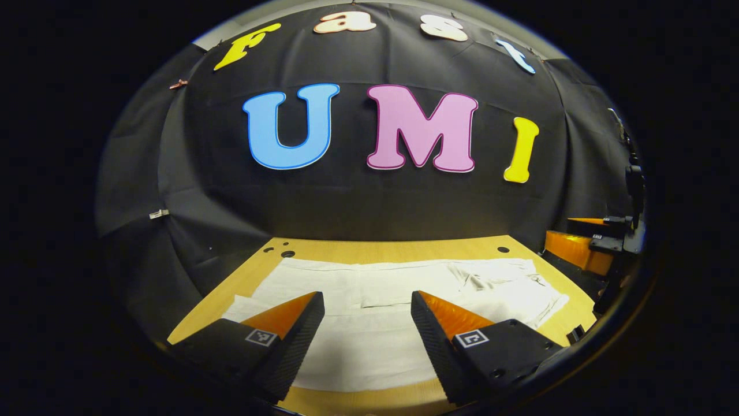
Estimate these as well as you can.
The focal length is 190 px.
Estimate how far from the lens the wooden table at 392,249 is. Give it in m. 0.652m
Estimate how far from the lens the spot at 365,238 is. Give it in m. 0.692m
Estimate how far from the lens the spot at 307,141 is. Give it in m. 0.477m
Estimate how far from the lens the spot at 282,212 is. Give it in m. 0.637m
Estimate how far from the lens the spot at 445,179 is. Give it in m. 0.533m
Estimate how far from the lens the spot at 518,277 is. Give it in m. 0.384m
